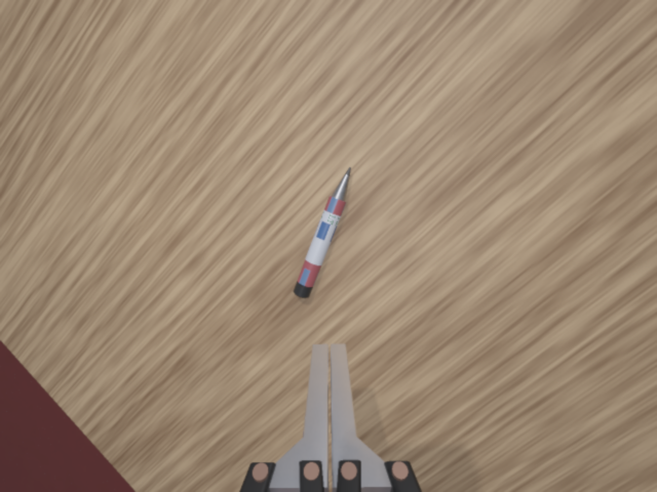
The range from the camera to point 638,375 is 19.7 cm.
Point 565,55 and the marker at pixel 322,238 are 17.4 cm apart.
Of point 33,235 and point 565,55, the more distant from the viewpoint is point 33,235.
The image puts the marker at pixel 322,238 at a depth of 21.0 cm.
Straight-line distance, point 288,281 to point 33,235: 22.0 cm.
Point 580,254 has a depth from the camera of 19.5 cm.
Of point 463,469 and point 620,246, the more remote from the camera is point 463,469.
